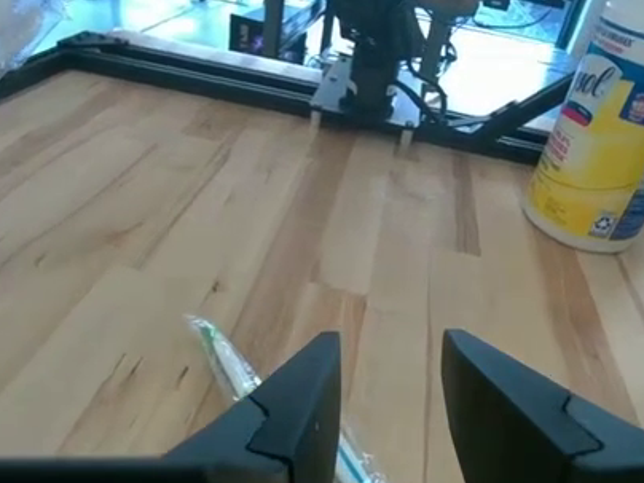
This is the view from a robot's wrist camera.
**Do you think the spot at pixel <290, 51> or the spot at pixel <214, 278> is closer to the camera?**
The spot at pixel <214, 278>.

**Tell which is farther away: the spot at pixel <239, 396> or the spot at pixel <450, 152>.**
The spot at pixel <450, 152>.

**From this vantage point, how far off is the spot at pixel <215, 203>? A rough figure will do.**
17 inches.

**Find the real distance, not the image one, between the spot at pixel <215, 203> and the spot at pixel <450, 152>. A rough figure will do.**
11 inches.

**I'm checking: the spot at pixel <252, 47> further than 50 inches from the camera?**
Yep.

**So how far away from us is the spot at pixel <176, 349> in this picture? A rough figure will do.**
12 inches.

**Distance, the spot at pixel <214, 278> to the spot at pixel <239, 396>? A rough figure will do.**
4 inches.

